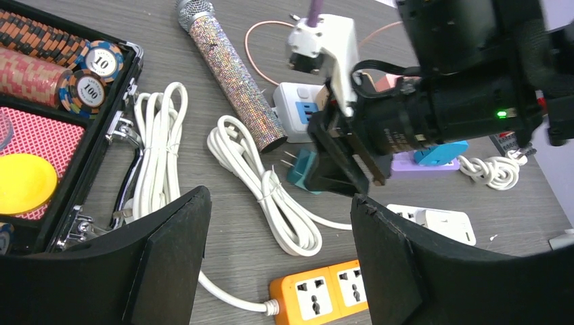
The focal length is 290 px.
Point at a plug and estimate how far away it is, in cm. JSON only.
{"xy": [300, 167], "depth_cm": 34.0}
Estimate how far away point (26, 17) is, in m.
0.274
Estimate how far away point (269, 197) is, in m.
0.303
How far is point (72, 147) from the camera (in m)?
0.251
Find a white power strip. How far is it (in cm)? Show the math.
Position in the image: (294, 95)
Edge pixels: (293, 143), (298, 83)
Size in the image = sqrt((298 - 293)**2 + (143 - 83)**2) = 60 px
Actual size ~ 8.3 cm
Distance = focal length * actual size / size in the image = 290 * 8.3 / 60 = 40.1 cm
